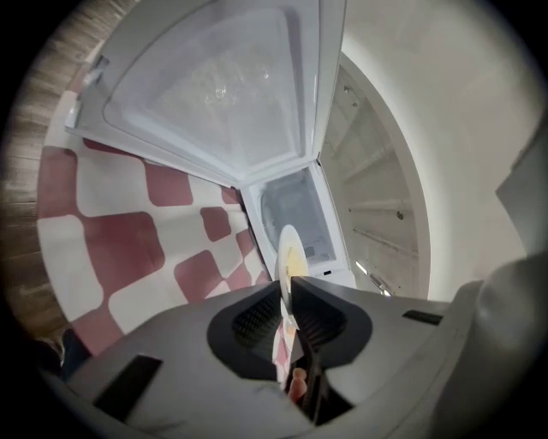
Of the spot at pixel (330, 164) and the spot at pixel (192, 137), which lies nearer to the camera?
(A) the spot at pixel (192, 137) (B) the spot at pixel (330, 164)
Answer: A
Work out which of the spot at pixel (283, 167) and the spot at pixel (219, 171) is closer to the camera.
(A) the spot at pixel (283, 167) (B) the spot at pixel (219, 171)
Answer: B
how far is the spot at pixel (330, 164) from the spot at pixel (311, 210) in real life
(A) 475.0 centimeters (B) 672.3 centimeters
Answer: A
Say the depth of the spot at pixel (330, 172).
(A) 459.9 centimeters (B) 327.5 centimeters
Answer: A
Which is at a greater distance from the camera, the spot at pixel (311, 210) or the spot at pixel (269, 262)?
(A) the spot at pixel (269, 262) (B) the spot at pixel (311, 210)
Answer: B
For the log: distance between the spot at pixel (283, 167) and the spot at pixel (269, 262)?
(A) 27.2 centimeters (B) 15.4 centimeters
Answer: A
